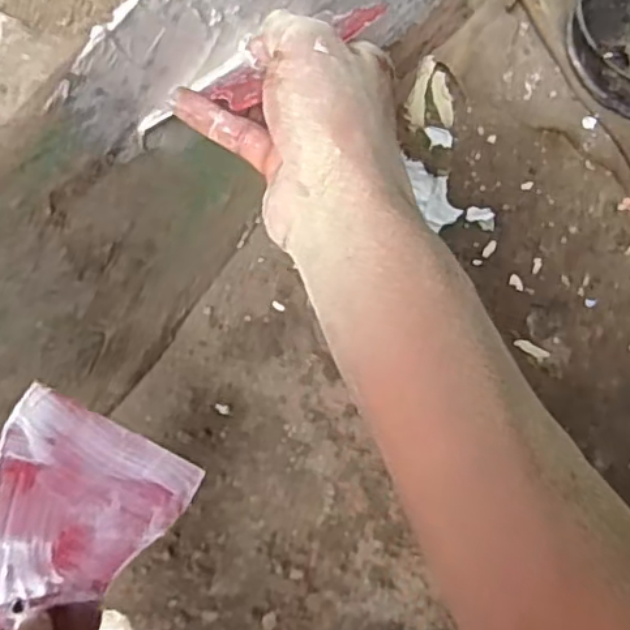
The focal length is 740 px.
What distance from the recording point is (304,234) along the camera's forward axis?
306 mm

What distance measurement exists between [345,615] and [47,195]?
0.380m

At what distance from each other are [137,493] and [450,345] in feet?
0.881

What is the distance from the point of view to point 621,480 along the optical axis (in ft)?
1.873

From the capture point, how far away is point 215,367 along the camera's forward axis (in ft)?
2.077

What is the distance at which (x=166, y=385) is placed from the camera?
63.7cm

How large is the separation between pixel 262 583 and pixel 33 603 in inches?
7.65

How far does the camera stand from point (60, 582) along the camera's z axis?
46.9 cm

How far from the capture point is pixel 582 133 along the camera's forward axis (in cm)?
60.5

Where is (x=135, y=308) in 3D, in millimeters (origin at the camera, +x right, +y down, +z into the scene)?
(-123, -9, 555)

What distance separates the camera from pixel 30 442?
448 millimetres

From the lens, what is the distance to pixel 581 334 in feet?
1.916

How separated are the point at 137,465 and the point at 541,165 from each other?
38.6cm

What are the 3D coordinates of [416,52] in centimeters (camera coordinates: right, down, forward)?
(8.7, -22.4, 60.4)

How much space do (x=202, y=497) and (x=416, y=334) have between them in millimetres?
381

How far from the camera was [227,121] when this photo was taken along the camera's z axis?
36.3cm

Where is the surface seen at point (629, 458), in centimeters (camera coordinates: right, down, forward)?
(24.5, 10.9, 57.1)
